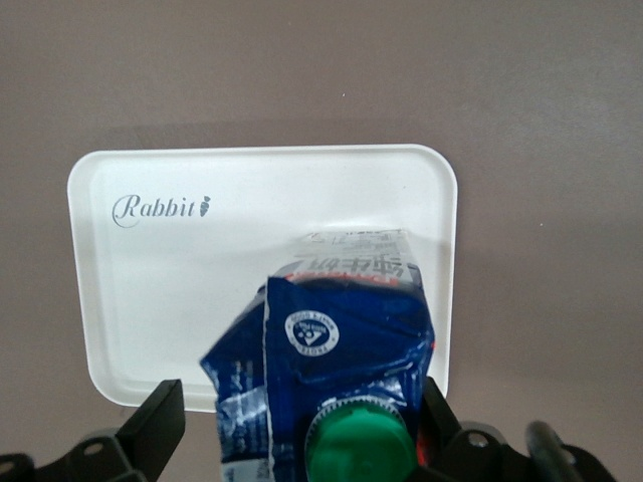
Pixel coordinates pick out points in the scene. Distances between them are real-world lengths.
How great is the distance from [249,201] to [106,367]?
20.4 centimetres

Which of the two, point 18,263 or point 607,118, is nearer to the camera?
point 607,118

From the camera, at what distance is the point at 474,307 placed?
0.30 metres

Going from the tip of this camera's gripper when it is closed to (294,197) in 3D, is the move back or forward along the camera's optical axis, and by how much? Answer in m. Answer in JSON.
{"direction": "forward", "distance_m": 0.137}

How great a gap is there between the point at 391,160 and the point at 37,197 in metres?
0.30

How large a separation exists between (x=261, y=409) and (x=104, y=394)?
30.6 cm

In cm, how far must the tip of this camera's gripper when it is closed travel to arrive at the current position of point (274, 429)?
5.2

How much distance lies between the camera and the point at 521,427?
31.0 centimetres

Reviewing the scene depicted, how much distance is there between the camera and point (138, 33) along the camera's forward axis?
30.0cm

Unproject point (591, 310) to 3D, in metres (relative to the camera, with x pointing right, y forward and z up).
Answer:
(0.201, 0.289, -0.051)

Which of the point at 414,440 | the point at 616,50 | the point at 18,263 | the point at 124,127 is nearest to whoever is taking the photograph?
the point at 414,440

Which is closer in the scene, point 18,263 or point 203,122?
point 203,122

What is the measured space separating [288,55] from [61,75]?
0.622 feet

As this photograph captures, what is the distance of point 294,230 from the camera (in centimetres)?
30.5

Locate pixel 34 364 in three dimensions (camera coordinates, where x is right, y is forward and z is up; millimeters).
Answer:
(-272, 362, -114)

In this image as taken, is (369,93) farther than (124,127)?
No

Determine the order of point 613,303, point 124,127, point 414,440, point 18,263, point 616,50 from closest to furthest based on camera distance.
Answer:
point 414,440, point 616,50, point 613,303, point 124,127, point 18,263

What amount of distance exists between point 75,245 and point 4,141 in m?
0.11

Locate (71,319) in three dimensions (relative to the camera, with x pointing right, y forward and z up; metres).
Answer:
(-0.229, 0.349, -0.070)

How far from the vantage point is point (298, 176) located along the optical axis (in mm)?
298

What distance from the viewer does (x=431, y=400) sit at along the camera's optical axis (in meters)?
0.13

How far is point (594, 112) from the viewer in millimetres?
268

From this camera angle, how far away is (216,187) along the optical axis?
30.9 centimetres

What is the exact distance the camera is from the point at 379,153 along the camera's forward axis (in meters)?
0.29

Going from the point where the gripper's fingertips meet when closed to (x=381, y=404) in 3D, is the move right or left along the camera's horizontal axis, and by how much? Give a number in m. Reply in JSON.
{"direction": "right", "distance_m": 0.027}

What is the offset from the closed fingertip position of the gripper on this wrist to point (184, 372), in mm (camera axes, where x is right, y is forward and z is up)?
(-112, 175, -54)

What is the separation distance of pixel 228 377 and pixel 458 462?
0.07 metres
